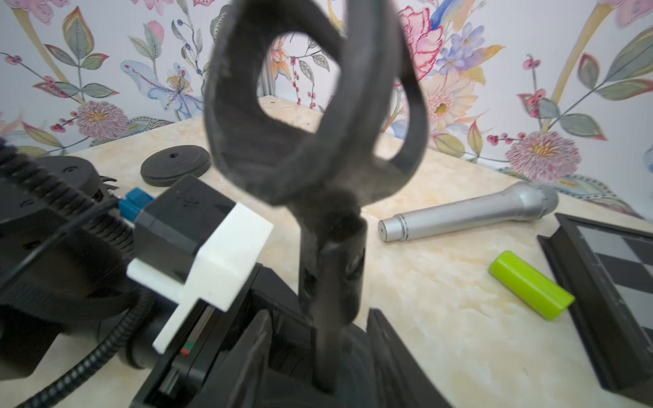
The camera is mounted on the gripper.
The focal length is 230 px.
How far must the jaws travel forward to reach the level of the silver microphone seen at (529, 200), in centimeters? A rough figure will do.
19cm
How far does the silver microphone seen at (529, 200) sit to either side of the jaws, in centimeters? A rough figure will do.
right by 26cm
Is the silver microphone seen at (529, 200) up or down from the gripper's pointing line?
down
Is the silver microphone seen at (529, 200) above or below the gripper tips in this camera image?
above
